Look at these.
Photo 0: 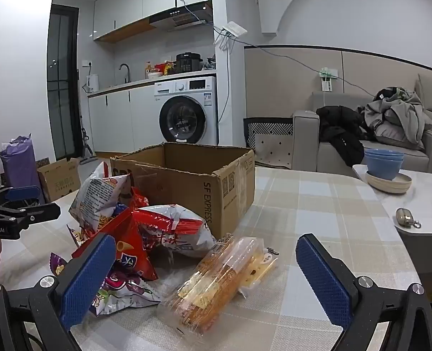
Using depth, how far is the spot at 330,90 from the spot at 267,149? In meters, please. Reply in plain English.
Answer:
I'd say 1.08 m.
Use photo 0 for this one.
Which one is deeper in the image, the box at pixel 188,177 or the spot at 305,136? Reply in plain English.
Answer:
The spot at 305,136 is deeper.
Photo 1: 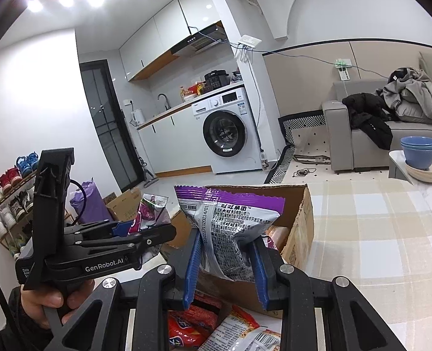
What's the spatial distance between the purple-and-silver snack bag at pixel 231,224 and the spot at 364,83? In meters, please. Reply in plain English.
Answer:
My estimate is 2.49 m.
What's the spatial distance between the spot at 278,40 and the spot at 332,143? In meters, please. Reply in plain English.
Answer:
Around 1.75 m.
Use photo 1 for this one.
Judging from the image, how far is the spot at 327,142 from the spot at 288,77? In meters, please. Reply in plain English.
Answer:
I'd say 1.01 m.
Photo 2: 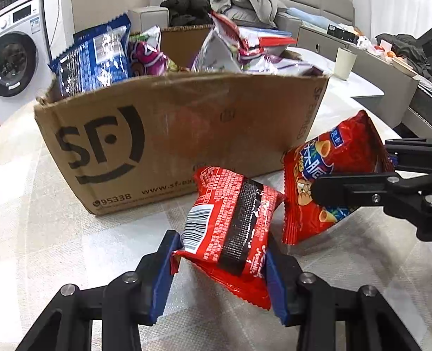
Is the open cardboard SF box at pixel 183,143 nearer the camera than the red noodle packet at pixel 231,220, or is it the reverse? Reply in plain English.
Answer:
The closer one is the red noodle packet.
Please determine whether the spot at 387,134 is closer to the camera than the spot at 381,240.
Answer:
No.
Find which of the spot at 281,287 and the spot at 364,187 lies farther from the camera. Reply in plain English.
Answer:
The more distant is the spot at 364,187.
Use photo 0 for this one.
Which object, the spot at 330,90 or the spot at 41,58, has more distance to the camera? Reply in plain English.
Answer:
Looks like the spot at 330,90.
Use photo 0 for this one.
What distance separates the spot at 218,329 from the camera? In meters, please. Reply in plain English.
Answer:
I'd estimate 0.18 m.
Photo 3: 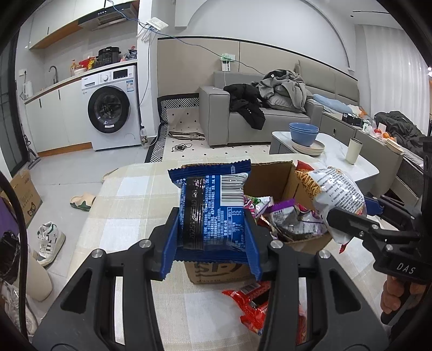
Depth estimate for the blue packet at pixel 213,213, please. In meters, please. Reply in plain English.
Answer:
0.11 m or so.
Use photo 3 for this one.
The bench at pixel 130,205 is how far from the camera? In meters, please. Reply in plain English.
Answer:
Looks like 0.44 m.
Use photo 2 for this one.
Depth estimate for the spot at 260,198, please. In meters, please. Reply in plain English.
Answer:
The camera is 0.12 m from the spot at 260,198.
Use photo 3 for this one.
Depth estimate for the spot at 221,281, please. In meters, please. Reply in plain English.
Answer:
Roughly 0.26 m.
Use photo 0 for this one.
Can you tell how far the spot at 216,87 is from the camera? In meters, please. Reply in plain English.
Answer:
2.22 m.
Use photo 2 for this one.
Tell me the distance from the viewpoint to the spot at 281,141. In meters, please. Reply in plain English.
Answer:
Approximately 0.20 m.
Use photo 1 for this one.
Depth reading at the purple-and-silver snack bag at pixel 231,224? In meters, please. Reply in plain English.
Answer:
The depth is 0.10 m.
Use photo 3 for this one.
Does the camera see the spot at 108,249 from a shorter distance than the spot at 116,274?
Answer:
No.
